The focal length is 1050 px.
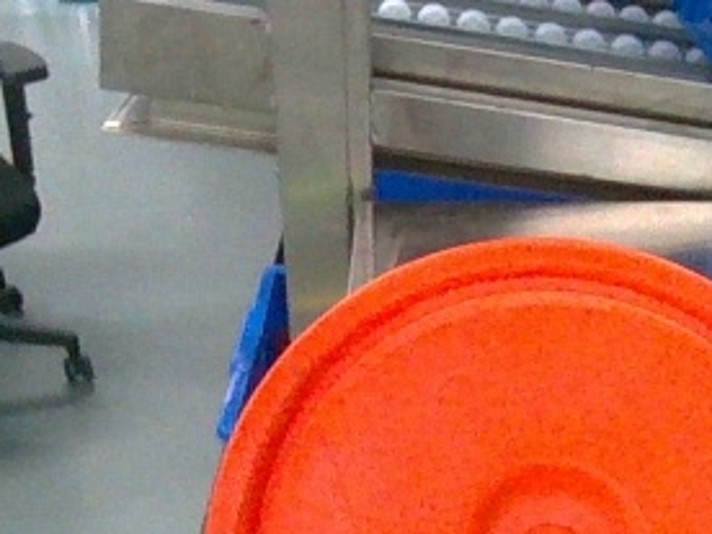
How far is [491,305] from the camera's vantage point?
7.0cm

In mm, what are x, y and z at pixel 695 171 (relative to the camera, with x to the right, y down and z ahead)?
(247, -70, 753)

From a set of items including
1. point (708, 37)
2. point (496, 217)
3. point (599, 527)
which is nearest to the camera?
point (599, 527)

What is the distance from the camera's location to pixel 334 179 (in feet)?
2.44

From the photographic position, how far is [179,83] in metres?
0.77

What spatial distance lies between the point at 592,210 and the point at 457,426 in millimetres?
667

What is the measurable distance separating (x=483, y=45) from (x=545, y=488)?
2.384 feet

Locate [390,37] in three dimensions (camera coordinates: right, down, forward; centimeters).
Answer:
(2.5, -16.4, 76.3)

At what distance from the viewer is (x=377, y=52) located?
76.7cm

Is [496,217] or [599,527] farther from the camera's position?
[496,217]

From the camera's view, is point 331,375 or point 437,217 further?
point 437,217

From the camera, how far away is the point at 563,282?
0.232 feet

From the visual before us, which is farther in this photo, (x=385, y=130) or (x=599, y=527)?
(x=385, y=130)

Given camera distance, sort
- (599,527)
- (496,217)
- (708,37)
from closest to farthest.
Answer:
1. (599,527)
2. (496,217)
3. (708,37)

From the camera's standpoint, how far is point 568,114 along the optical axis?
0.75m

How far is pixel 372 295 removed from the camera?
7.3 centimetres

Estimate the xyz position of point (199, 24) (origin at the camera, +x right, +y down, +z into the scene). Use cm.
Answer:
(-10.8, -16.8, 75.0)

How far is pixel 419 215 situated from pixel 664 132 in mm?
191

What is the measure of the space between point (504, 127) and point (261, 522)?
0.69 meters

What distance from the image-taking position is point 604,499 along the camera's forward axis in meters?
0.07

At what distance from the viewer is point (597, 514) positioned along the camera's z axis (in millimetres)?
68

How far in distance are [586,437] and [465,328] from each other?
1.1 centimetres

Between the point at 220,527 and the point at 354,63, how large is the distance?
2.161 ft
